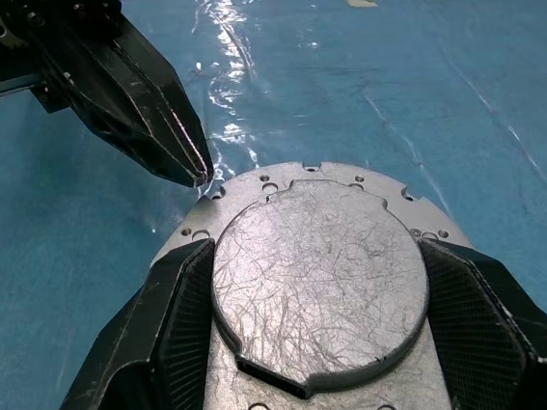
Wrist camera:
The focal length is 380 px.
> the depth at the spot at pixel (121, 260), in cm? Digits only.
14.5
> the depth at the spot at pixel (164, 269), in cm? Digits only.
8.0
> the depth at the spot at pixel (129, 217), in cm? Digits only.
15.9
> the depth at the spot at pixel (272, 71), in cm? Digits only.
24.2
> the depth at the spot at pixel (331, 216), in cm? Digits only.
10.2
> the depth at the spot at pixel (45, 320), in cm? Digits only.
12.8
